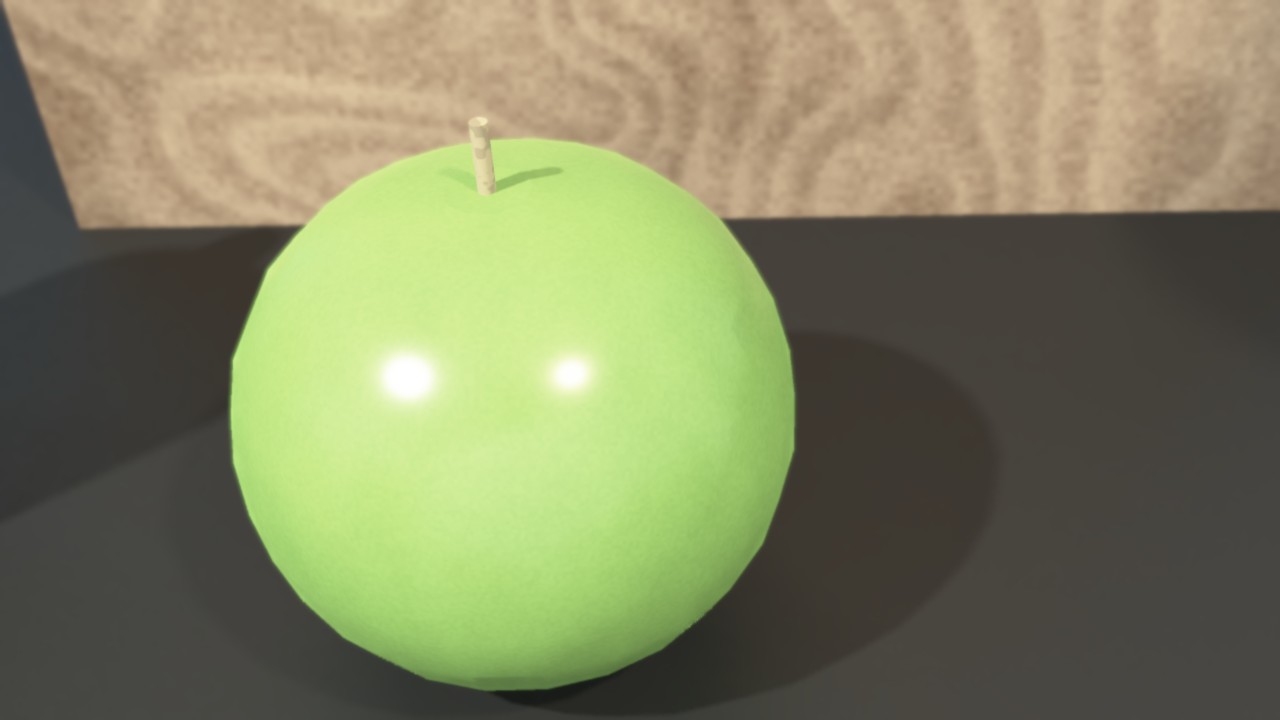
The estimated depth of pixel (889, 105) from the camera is 30.5 cm.
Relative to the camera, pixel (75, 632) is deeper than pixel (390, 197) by 4.1 cm.
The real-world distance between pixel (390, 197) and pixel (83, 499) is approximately 10.4 cm.
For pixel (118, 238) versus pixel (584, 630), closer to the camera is pixel (584, 630).
